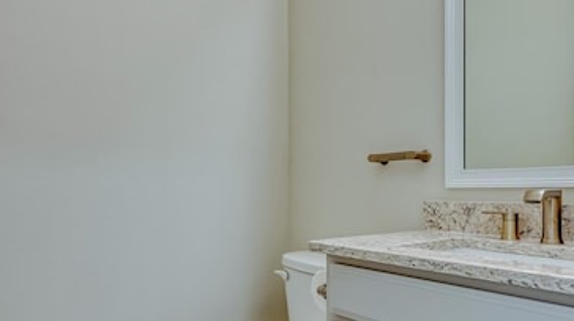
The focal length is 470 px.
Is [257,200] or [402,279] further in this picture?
[257,200]

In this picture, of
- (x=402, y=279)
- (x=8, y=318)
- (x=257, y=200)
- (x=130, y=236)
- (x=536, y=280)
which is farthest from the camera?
(x=257, y=200)

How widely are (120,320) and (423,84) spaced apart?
1.32 metres

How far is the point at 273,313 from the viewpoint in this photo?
6.69 feet

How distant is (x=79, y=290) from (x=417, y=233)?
43.7 inches

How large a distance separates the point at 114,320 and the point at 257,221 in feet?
2.37

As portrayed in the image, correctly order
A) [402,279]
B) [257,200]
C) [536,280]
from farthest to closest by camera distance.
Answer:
[257,200], [402,279], [536,280]

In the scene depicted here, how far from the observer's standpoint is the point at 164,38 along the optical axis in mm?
1760

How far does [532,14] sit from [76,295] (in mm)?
1646

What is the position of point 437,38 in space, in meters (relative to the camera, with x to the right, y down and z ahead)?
(0.48, -0.39, 1.61)

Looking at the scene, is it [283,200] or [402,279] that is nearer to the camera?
[402,279]

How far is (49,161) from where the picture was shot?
1.45m

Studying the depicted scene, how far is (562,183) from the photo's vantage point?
1.31 meters

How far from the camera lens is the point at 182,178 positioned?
1.77 metres

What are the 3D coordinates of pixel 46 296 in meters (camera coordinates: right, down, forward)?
(-0.77, 0.44, 1.41)

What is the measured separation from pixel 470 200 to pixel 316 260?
556mm

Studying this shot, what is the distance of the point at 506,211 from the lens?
1367 millimetres

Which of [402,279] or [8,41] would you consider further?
[8,41]

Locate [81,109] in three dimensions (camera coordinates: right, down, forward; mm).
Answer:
(-685, -167, 1531)

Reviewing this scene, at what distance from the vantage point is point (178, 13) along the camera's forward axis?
1.81 m

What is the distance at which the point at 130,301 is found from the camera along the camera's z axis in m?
1.59

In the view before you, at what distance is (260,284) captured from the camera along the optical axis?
6.59ft

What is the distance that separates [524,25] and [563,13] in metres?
0.10
